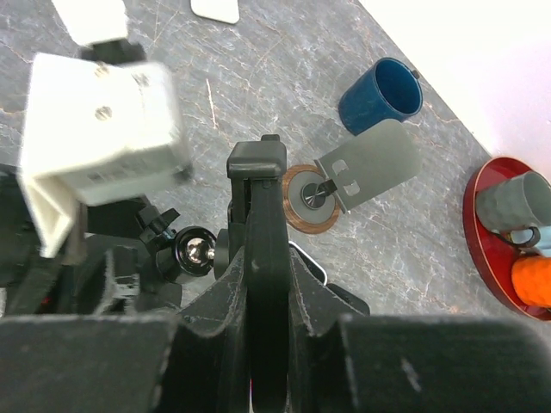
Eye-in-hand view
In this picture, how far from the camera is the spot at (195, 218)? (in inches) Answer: about 14.6 in
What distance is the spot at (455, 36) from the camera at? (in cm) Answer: about 58.4 cm
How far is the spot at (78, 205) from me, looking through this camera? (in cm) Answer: about 13.5 cm
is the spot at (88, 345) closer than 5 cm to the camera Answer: yep
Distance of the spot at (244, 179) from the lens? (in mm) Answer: about 139 mm
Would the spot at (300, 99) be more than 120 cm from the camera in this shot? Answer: nope
